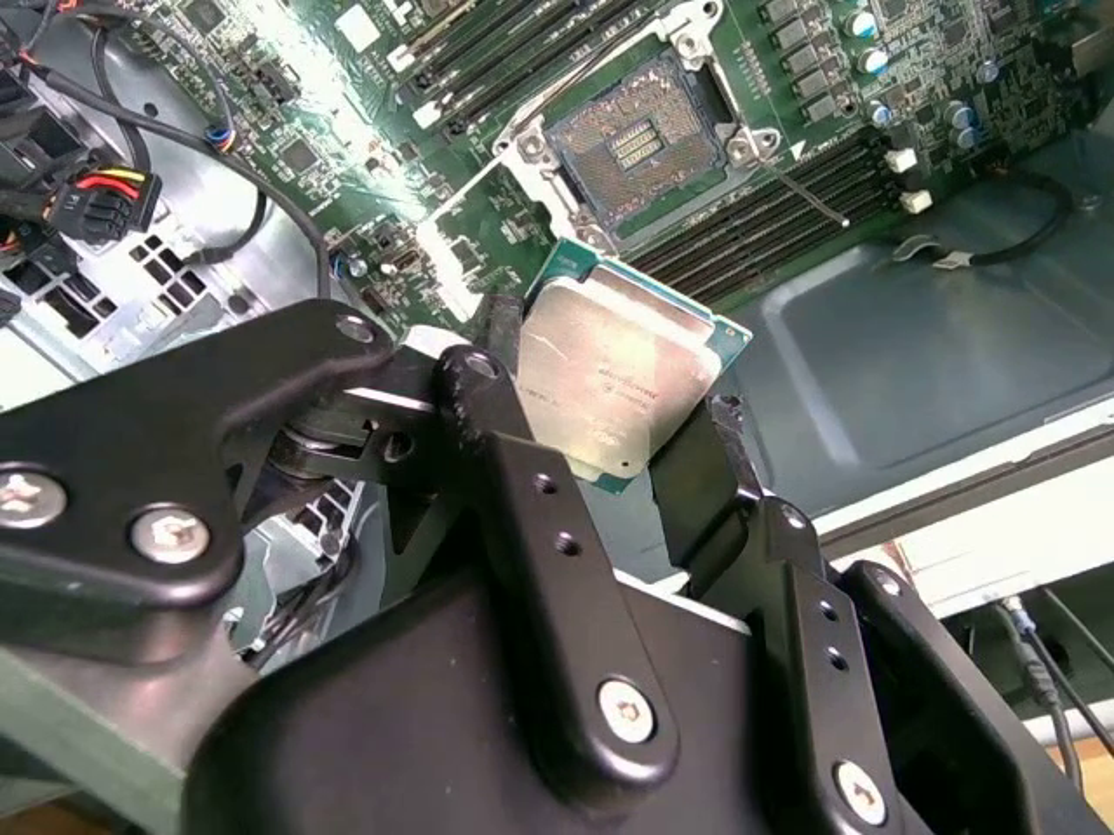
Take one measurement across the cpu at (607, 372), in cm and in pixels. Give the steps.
True size ≈ 4.2 cm
Edges: (521, 326), (688, 415)
Apparent size = √((688 − 521)² + (415 − 326)²) = 189 px
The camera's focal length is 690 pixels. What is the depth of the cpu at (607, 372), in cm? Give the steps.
Depth = focal length × true size / apparent size = 690 × 4.2 / 189 = 15.3 cm
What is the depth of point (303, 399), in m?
0.092
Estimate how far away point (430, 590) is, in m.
0.075
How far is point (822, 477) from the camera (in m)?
0.226
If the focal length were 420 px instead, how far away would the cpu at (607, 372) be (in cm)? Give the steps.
Depth = focal length × true size / apparent size = 420 × 4.2 / 189 = 9.3 cm
